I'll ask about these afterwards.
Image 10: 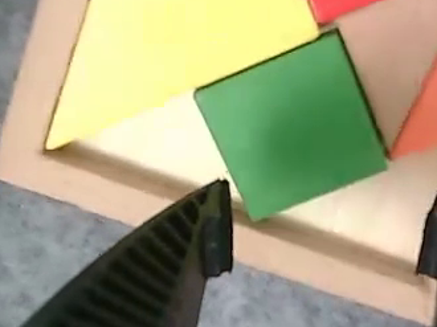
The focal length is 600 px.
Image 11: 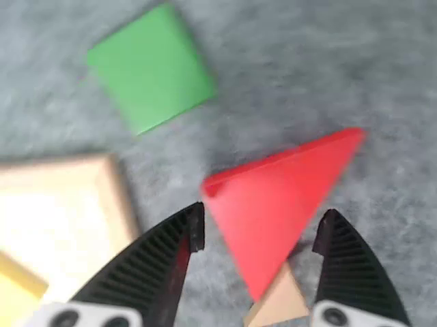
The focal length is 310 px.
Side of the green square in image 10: right.
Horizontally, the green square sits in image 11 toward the left.
